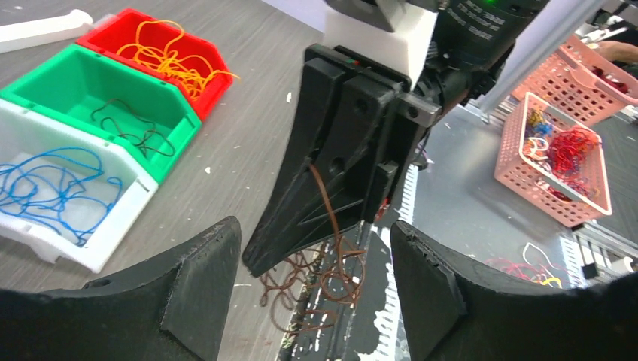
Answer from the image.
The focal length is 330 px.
To reach the white bin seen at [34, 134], the hand has to go left.
Seen from the camera, the white bin lies at a depth of three hundred fifty-nine millimetres.
